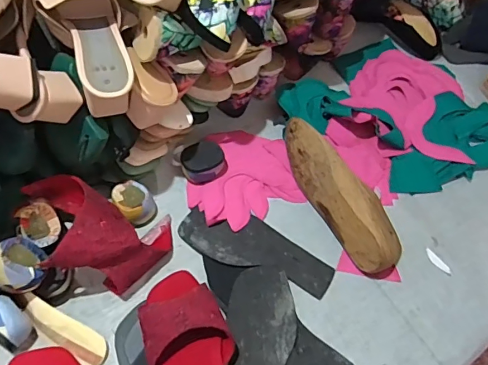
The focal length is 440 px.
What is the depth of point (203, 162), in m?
0.617
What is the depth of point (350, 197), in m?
0.576
